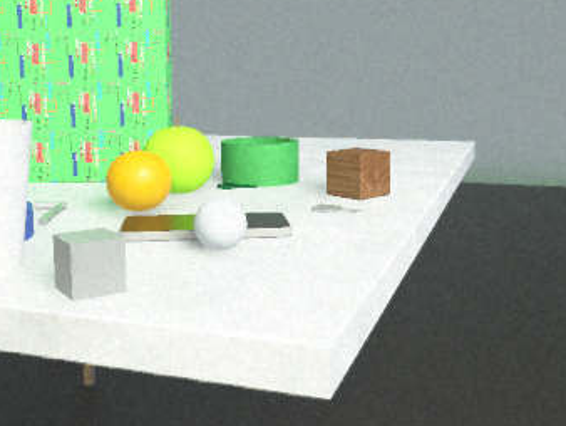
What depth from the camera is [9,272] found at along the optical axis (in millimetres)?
504

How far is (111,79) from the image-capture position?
2.835ft

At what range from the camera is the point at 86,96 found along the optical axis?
867 mm

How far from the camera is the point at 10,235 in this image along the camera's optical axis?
0.498m

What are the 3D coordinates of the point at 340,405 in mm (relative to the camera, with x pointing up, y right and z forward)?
(-448, 134, 1815)

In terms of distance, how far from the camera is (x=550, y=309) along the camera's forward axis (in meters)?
2.495

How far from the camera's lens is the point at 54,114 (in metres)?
0.871

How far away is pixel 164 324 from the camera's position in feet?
1.347

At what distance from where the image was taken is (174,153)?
2.520 feet

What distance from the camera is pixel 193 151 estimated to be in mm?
774

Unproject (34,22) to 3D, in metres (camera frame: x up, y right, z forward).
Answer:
(0.221, -0.291, 0.849)

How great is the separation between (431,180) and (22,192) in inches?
20.70

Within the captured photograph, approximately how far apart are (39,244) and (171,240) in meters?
0.104

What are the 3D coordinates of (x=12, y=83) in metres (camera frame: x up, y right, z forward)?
(0.153, -0.319, 0.862)
